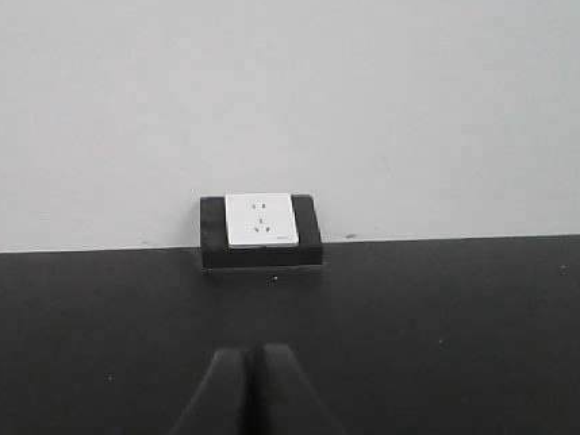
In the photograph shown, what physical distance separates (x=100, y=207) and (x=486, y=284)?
48.0cm

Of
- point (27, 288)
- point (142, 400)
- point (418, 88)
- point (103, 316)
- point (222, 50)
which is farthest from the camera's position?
point (418, 88)

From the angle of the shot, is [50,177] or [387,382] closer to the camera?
[387,382]

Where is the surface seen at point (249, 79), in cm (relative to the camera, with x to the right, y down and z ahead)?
(-5.0, -17.1, 82.3)

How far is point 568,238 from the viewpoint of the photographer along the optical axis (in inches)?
36.65

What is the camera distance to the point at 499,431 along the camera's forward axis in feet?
1.58

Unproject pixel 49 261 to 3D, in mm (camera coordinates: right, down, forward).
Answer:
(-302, 55, 823)

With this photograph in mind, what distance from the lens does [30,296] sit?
71.2 centimetres

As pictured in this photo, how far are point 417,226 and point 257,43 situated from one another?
0.32 meters

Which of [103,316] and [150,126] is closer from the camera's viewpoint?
[103,316]

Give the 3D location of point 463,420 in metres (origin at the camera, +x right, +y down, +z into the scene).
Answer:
(0.125, 0.148, 0.494)

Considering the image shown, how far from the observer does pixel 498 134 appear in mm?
895

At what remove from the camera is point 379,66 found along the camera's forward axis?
84.4 centimetres

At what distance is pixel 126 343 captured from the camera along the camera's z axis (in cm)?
60.8

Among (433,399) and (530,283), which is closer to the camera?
(433,399)

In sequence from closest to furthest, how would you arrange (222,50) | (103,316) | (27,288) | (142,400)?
(142,400), (103,316), (27,288), (222,50)

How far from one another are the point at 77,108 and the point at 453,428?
564 mm

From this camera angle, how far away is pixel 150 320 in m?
0.66

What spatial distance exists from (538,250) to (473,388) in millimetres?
394

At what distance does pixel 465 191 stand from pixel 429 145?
0.08m

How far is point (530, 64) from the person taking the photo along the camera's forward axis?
87.3 centimetres

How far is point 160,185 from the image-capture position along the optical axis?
2.824 feet

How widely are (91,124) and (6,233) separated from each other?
0.603 ft
